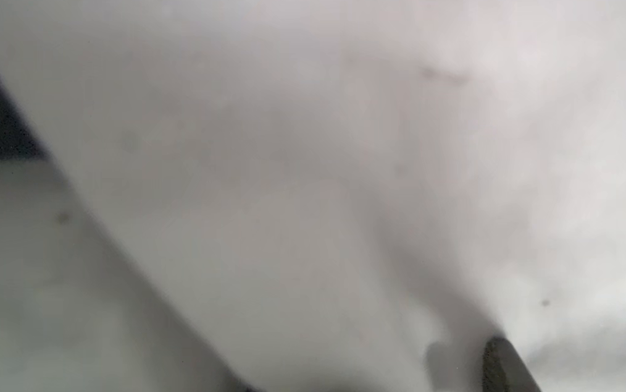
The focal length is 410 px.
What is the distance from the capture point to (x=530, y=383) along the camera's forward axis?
3.10 inches

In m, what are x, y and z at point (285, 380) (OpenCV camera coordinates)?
(-0.004, 0.036, 0.098)

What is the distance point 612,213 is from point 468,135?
3.4cm

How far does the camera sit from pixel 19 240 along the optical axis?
0.098 metres

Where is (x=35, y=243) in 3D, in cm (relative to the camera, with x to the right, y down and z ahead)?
(-5.1, 0.8, 9.8)

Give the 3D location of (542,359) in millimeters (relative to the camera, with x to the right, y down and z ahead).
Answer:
(53, 36, 90)

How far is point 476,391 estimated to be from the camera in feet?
0.303

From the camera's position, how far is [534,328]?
88 millimetres

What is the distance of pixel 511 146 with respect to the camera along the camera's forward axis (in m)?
0.074

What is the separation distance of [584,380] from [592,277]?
0.99 inches

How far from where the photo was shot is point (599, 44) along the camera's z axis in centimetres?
6.2

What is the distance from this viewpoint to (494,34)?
0.066 m

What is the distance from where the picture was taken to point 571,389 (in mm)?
91

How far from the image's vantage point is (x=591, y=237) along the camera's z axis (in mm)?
77
